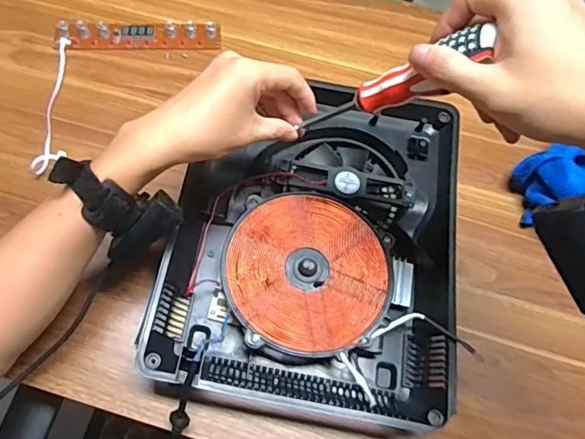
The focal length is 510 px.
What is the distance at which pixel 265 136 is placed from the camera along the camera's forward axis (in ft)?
1.414

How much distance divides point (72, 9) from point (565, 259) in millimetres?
627

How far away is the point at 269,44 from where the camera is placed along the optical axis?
2.159 ft

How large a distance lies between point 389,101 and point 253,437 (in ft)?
1.043

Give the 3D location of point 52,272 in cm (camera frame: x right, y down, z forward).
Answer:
(-18.5, 4.1, 37.3)

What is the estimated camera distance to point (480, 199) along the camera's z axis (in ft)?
1.955

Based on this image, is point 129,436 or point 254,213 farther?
point 129,436

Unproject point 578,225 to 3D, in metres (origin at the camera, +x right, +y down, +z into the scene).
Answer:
(0.170, 0.004, 0.327)

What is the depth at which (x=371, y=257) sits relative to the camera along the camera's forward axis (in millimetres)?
492

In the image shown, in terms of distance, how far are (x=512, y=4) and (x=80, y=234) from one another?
0.323 m

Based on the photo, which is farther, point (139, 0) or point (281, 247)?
point (139, 0)

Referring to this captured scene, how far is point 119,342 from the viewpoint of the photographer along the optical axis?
48.4 cm

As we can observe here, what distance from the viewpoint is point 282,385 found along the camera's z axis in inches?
18.48

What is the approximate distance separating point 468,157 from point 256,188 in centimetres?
26.1

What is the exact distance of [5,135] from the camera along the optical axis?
563 millimetres

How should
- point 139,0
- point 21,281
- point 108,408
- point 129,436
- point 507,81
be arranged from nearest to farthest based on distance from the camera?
point 507,81 → point 21,281 → point 108,408 → point 129,436 → point 139,0

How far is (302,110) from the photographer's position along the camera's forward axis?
0.444 metres

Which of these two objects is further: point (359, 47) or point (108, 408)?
point (359, 47)

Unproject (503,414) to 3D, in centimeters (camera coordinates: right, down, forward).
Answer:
(20.0, 18.7, 50.8)

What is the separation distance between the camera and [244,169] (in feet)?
1.762

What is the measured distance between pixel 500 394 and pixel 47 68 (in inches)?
24.77

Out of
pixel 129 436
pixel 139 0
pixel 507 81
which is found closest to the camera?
pixel 507 81

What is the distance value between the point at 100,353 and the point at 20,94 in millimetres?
336
